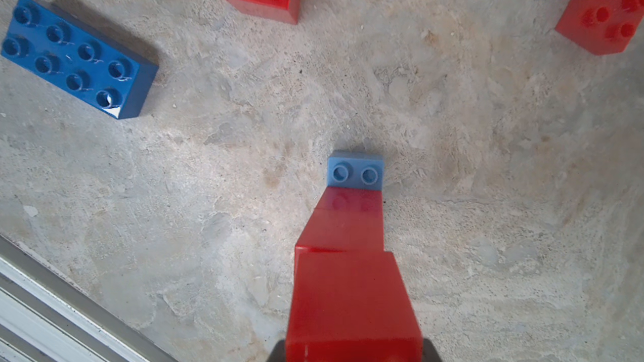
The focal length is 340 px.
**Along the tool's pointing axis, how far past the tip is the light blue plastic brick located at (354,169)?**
Approximately 10.7 cm

